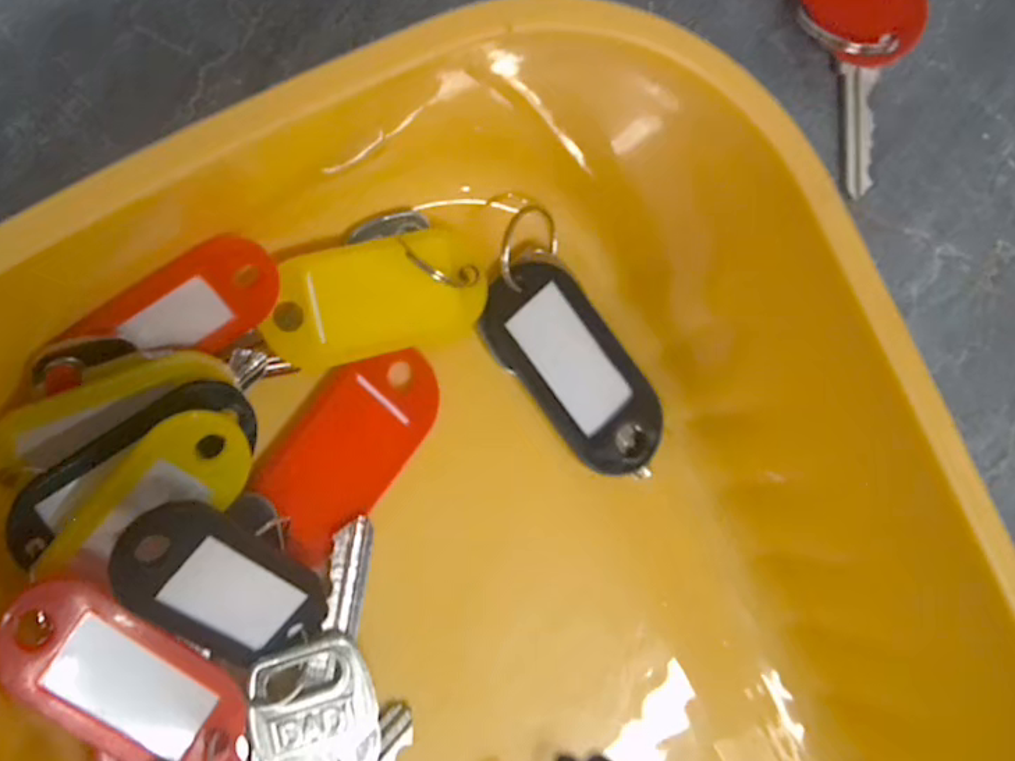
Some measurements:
the black-tagged key at 552,338 size along longest axis = 2in
depth at the black-tagged key at 552,338 = 8in
